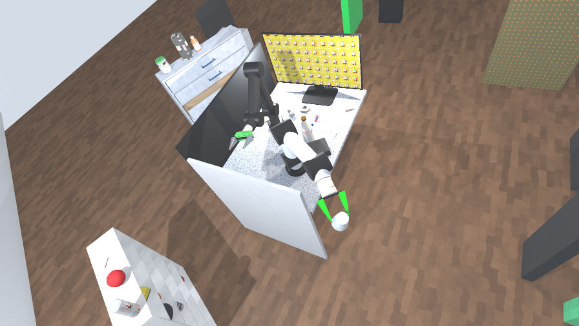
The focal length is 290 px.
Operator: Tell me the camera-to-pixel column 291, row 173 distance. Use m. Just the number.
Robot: 1.63
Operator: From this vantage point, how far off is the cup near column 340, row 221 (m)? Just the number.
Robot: 1.19
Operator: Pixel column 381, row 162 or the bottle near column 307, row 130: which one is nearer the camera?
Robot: bottle near column 307, row 130
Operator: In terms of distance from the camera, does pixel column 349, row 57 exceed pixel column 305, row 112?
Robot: no
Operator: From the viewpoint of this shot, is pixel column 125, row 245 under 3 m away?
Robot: yes
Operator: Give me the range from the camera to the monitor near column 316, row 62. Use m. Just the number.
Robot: 1.76
